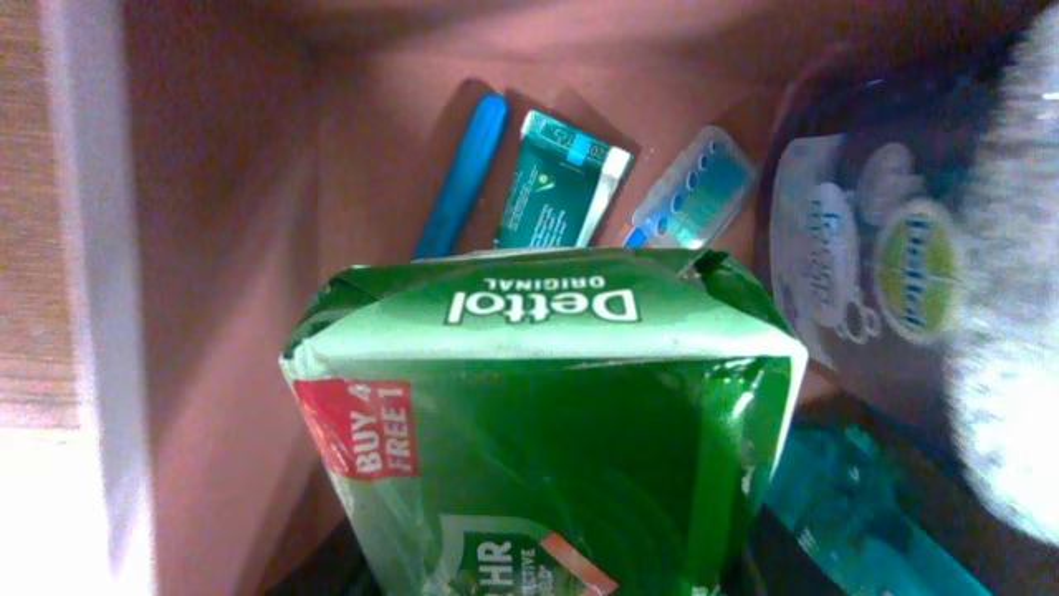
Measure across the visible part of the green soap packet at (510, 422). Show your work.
Real size: about 5.1 cm
Edge pixels: (306, 422), (788, 422)
Size in pixels = 788 - 306 = 482 px
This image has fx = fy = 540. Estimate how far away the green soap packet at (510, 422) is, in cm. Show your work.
Depth = focal length * real size / size in pixels = 540 * 5.1 / 482 = 5.7 cm
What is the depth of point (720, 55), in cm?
15.5
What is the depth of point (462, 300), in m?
0.065
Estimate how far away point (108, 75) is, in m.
0.095
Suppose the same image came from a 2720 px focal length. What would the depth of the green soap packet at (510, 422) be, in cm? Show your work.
Depth = focal length * real size / size in pixels = 2720 * 5.1 / 482 = 28.8 cm
